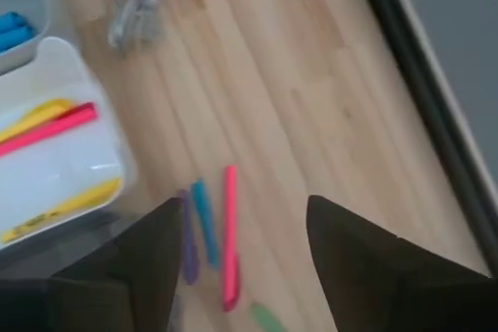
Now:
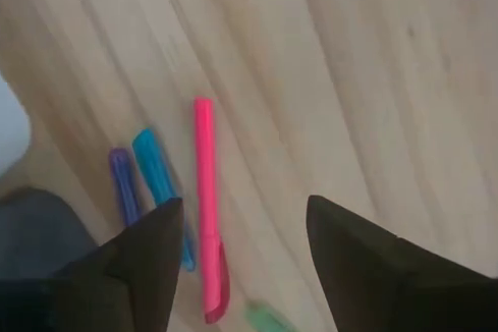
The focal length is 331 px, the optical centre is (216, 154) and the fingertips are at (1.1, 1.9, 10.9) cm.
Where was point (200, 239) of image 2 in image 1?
[223, 250]
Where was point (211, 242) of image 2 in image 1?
[230, 252]
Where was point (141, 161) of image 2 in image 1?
[194, 198]
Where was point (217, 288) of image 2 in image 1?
[233, 285]
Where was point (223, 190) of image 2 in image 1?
[240, 222]
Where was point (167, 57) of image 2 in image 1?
[213, 144]
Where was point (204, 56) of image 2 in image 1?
[232, 145]
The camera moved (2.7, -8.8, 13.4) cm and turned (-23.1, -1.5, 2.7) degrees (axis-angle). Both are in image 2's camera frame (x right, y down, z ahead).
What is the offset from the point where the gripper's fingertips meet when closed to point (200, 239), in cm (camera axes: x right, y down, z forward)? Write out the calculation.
In image 1: (223, 250)
Lens distortion: small
Corrected for the turn = (223, 250) rotated by (23.1, 1.5, -2.7) degrees = (233, 113)
Shift in y = 113 - 239 = -126 px
Pixels from centre = 113 - 154 = -41 px
Depth = (focal length · move down - pixels from centre · move ahead) / shift = (331 · (-8.8) - (-41) · 13.4) / (-126) = (-2912.8 - (-549.4)) / (-126) = -2363.4 / (-126) = 18.8 cm
Right of the camera = (x - centre x) · depth / focal length = (200 - 216) · 18.8 / 331 = -0.9 cm
Down from the camera = (y - centre y) · depth / focal length = (239 - 154) · 18.8 / 331 = 4.8 cm
Offset = (right, down, depth) - fingertips = (-0.9, 4.8, 18.8) - (1.1, 1.9, 10.9) = (-2.0, 2.9, 7.9) cm
Between the fingers? no
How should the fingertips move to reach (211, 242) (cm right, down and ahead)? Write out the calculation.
In image 1: (230, 252)
Lens distortion: small
Corrected for the turn = (230, 252) rotated by (23.1, 1.5, -2.7) degrees = (240, 115)
Shift in y = 115 - 242 = -127 px
Pixels from centre = 115 - 154 = -39 px
Depth = (focal length · move down - pixels from centre · move ahead) / shift = (331 · (-8.8) - (-39) · 13.4) / (-127) = (-2912.8 - (-522.6)) / (-127) = -2390.2 / (-127) = 18.8 cm
Right of the camera = (x - centre x) · depth / focal length = (211 - 216) · 18.8 / 331 = -0.3 cm
Down from the camera = (y - centre y) · depth / focal length = (242 - 154) · 18.8 / 331 = 5.0 cm
Offset = (right, down, depth) - fingertips = (-0.3, 5.0, 18.8) - (1.1, 1.9, 10.9) = (-1.4, 3.1, 7.9) cm
Between the fingers? no
